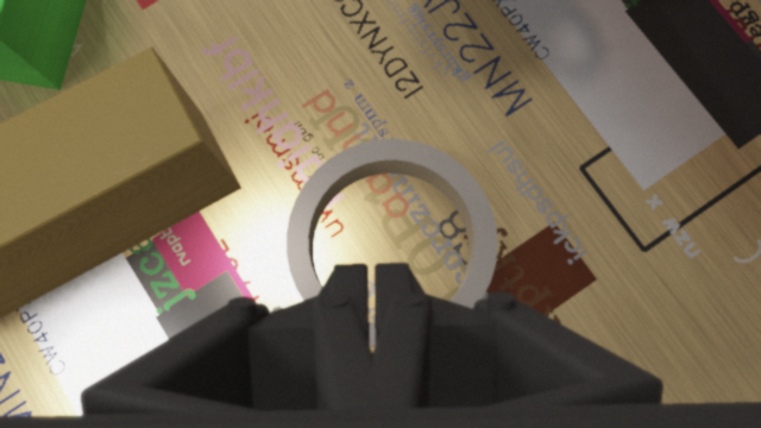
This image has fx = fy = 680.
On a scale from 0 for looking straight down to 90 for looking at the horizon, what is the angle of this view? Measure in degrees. 12
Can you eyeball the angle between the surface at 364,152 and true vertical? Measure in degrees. 90
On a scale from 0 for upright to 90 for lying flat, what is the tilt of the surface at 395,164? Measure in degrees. 2
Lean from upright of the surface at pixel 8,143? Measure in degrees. 90
